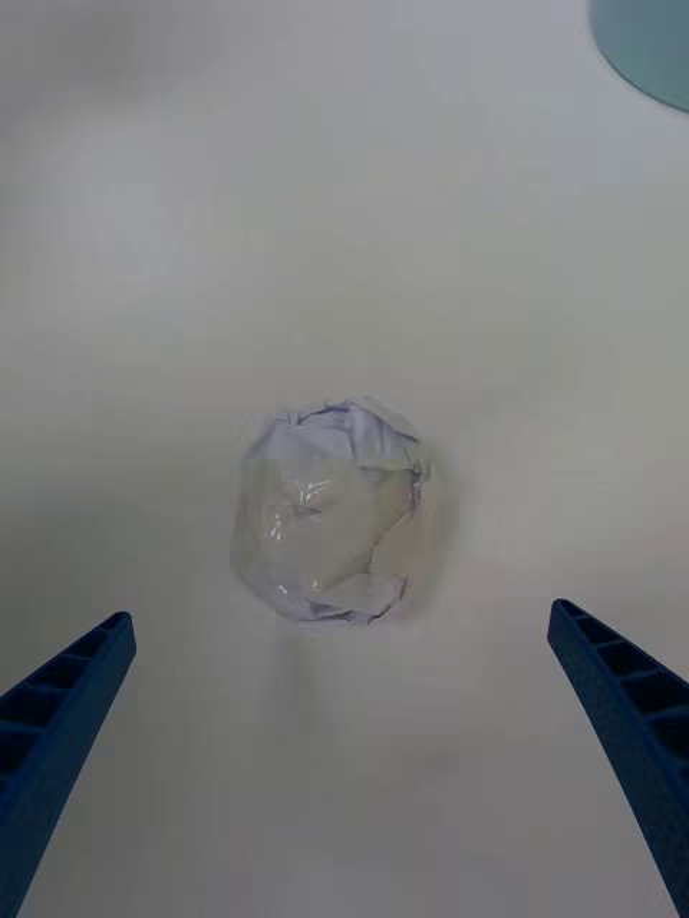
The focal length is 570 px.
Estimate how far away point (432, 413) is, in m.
0.248
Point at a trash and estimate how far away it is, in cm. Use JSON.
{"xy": [335, 514], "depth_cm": 17.1}
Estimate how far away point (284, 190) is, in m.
0.291
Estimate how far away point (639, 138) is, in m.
0.279
